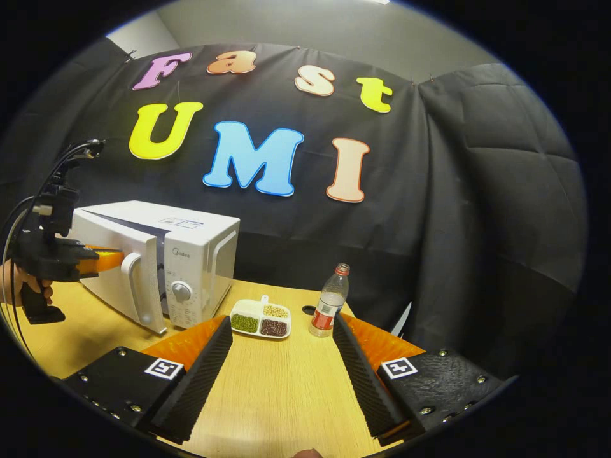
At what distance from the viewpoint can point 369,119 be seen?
2.434ft

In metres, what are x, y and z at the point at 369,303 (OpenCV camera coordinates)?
(0.294, 0.371, 0.828)

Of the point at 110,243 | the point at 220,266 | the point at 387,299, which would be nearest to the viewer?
the point at 110,243

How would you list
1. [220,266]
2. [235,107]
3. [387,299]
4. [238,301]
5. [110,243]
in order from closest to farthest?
[110,243] → [220,266] → [238,301] → [235,107] → [387,299]

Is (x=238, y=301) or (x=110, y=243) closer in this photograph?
(x=110, y=243)

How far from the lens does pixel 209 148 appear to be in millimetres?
648

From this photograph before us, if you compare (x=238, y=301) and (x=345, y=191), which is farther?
(x=345, y=191)

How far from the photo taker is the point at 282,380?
0.276 metres

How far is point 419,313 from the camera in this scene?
0.610 metres

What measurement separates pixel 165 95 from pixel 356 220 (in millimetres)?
1063

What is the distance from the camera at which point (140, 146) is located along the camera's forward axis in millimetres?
573

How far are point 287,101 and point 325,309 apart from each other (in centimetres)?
84.1

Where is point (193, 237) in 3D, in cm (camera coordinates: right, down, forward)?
(-19.1, 1.6, 31.2)

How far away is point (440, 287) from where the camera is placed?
56.0 cm

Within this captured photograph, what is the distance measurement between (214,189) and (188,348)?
0.695m

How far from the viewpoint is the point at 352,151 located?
74.3 cm

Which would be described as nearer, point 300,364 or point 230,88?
point 300,364

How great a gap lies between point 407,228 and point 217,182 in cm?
76.1

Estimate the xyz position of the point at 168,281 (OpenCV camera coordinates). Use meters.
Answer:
(-0.250, 0.110, 0.302)

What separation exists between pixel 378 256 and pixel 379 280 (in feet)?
0.406

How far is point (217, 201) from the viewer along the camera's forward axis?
2.253 feet

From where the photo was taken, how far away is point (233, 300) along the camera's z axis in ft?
1.747

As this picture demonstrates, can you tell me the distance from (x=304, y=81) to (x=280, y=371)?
3.687 feet
